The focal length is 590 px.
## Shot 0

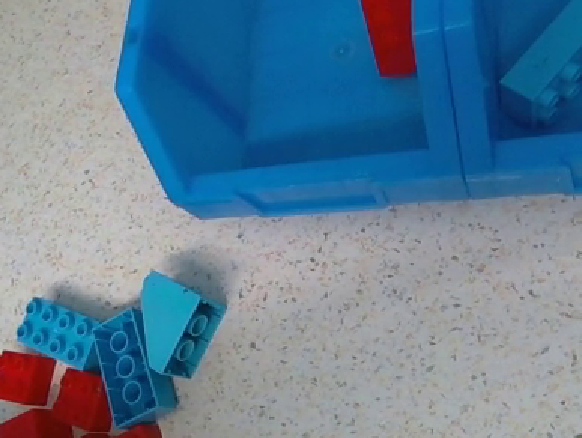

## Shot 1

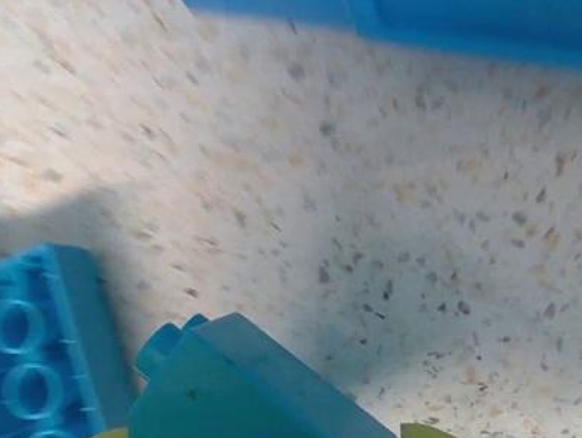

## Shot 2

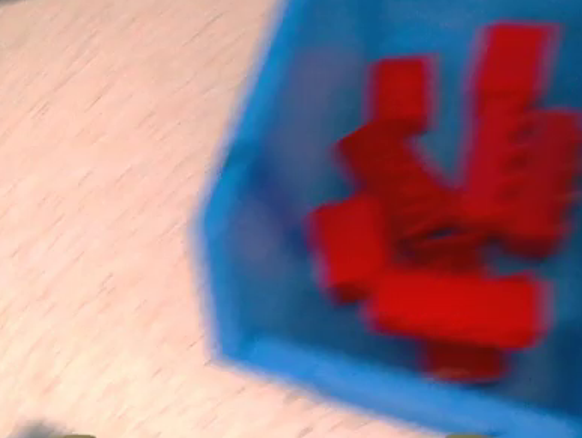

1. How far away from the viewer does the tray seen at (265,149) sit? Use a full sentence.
Measured from the camera, the tray seen at (265,149) is 226 millimetres away.
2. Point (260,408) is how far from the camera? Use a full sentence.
The camera depth at point (260,408) is 284 millimetres.
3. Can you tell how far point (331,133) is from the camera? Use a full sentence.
In this image, the depth of point (331,133) is roughly 290 millimetres.
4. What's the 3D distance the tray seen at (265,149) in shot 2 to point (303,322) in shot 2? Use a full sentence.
The segment joining the tray seen at (265,149) in shot 2 and point (303,322) in shot 2 has a length of 99 millimetres.
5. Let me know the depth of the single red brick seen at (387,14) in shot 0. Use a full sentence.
The camera sees the single red brick seen at (387,14) in shot 0 at a depth of 336 millimetres.
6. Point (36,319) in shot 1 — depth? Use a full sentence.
From the lens, point (36,319) in shot 1 is about 135 millimetres away.
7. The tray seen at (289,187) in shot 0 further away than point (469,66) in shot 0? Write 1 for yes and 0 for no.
1
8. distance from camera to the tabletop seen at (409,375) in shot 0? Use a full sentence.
The camera is separated from the tabletop seen at (409,375) in shot 0 by 295 millimetres.
